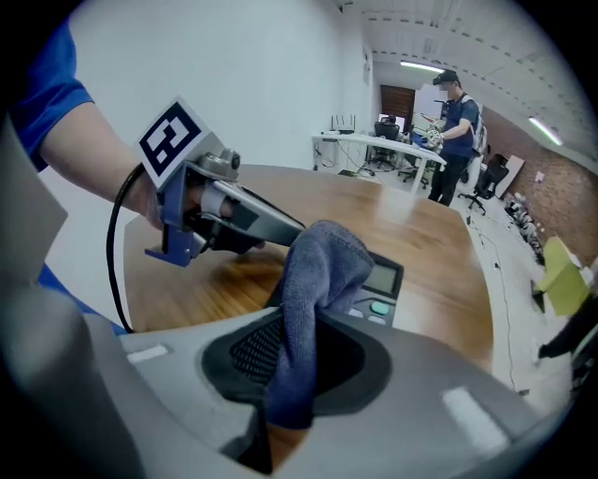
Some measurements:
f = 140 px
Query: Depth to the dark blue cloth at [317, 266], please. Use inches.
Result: 4.1 in
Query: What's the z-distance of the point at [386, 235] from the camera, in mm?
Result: 216 mm
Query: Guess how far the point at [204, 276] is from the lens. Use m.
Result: 0.160 m
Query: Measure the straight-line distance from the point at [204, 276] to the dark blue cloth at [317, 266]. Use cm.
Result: 15.2 cm
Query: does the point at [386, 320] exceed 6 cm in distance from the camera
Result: yes
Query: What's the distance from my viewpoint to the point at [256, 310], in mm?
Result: 131 mm
